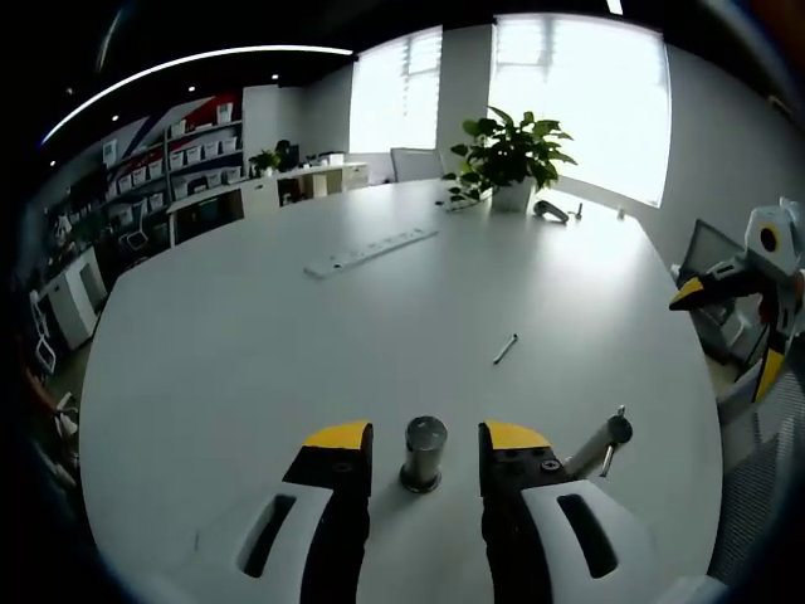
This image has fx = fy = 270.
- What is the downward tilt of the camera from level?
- 33 deg
